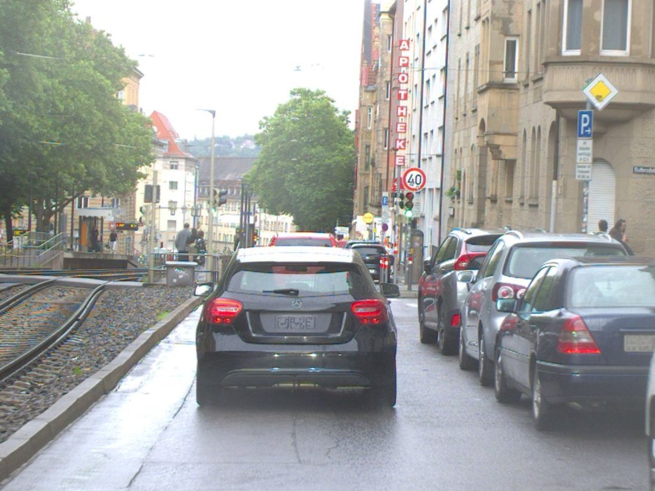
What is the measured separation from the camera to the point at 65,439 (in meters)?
14.7

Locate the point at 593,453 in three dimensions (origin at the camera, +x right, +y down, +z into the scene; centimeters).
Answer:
(196, 152, 1504)

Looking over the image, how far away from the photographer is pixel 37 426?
14891 millimetres

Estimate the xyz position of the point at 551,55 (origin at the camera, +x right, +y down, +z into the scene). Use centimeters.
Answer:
(621, -523, 5671)

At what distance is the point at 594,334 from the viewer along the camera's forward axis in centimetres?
1532

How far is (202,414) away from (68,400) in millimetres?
1230

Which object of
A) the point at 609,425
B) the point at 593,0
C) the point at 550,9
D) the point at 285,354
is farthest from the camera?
the point at 550,9

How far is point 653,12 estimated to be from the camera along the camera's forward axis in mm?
46973

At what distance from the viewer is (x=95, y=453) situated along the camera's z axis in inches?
563

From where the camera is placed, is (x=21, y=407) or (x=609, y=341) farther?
(x=21, y=407)

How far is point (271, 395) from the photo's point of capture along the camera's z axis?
1747 cm

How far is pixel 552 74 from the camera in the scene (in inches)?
2217

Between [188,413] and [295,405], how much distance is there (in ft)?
4.16

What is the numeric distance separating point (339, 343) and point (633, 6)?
1248 inches

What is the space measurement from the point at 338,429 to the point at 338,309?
1029mm

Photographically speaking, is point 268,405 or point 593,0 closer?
point 268,405

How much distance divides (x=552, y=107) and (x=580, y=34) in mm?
8633

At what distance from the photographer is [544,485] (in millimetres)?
12695

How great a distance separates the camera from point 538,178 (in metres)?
58.6

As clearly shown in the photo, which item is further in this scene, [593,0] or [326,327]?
[593,0]

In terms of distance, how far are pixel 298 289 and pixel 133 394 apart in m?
2.83

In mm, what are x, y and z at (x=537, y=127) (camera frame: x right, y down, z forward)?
(6130, -3424, 59792)

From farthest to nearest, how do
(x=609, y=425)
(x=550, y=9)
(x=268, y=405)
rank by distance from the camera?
(x=550, y=9) > (x=268, y=405) > (x=609, y=425)
